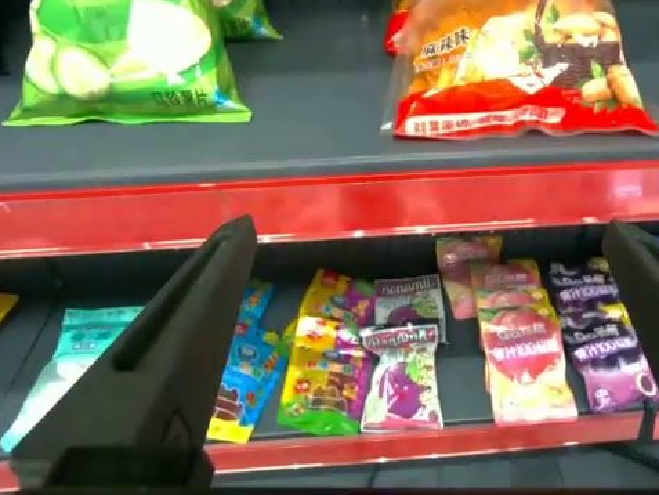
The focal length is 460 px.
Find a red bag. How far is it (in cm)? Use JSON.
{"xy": [518, 67], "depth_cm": 29.2}
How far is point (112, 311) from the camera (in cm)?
68.0
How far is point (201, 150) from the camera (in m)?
0.299
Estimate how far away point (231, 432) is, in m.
0.564
